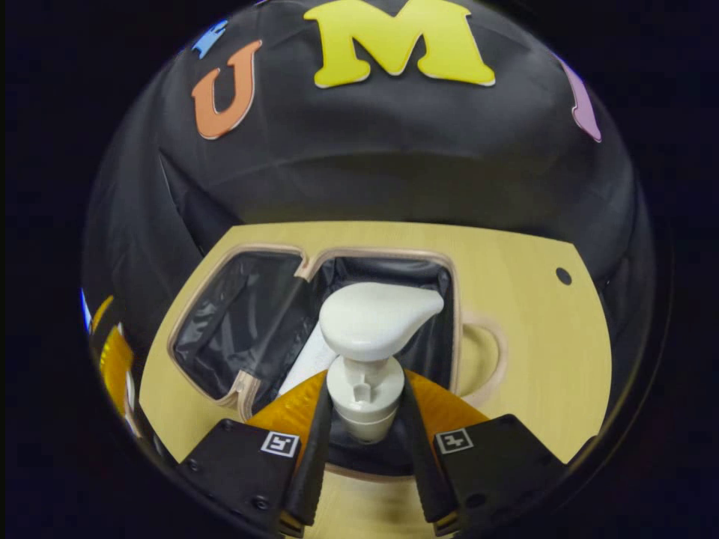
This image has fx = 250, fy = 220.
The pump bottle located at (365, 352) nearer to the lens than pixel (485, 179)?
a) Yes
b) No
a
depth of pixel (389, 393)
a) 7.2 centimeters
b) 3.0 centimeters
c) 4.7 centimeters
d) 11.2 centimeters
d
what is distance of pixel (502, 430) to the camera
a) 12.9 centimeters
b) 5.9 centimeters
b
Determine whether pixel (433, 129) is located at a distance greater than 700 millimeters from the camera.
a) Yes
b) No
b
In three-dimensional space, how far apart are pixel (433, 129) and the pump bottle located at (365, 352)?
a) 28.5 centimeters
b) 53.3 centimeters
b
